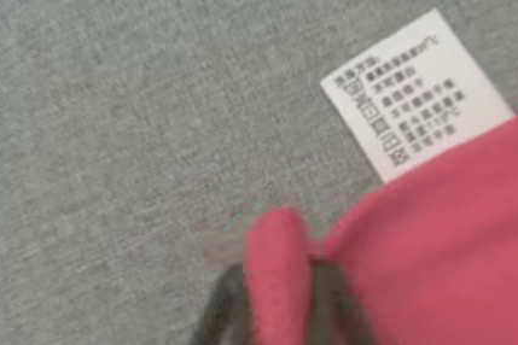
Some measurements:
- So how far away from us is the care label @ x=413, y=93 in this picture?
- 10.8 cm
- How wide should I open the fingers to get around the care label @ x=413, y=93?
- 2.6 cm
